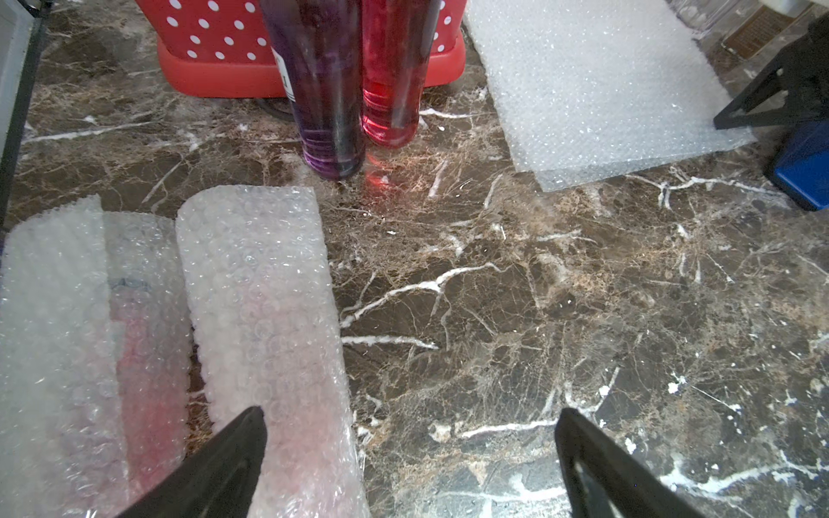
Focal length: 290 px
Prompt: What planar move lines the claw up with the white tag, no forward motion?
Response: You'd go 0.074 m left and 0.108 m up.

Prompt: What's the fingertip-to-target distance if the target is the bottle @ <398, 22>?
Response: About 0.206 m straight-line.

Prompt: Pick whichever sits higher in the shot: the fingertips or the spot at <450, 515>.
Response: The fingertips are higher in the shot.

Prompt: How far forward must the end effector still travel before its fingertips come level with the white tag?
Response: 0.134 m from the fingertips.

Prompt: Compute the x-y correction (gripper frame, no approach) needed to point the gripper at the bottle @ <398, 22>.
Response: You'd move 0.007 m left and 0.129 m up.

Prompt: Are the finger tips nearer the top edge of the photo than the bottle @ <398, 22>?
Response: No.

